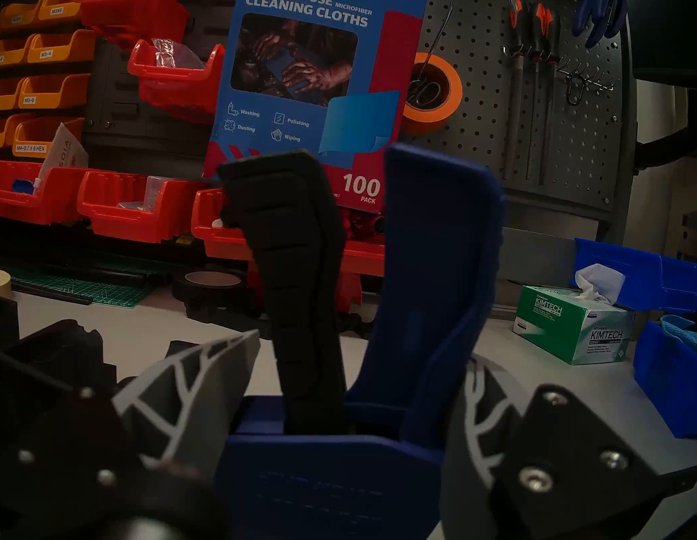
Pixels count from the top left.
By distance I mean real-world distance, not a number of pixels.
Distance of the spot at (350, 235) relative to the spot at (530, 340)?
32.8 cm
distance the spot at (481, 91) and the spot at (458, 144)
9.6 cm
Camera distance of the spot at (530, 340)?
47.4 cm
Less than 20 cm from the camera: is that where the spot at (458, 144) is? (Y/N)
N
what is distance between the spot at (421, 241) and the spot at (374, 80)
26.9 cm
